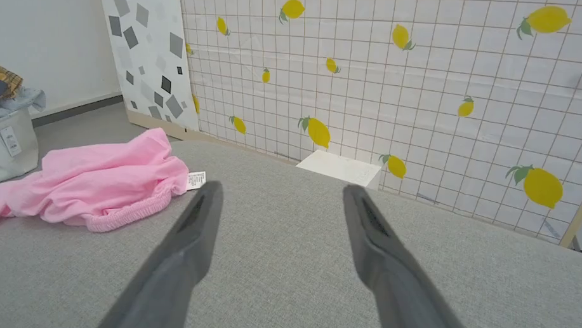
depth of the surface at 85,141
(in m)
Answer: 1.446 m
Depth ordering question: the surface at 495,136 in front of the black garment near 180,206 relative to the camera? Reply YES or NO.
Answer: not in the image
Estimate depth: the garment near 87,186. (in m)
Answer: 0.340 m
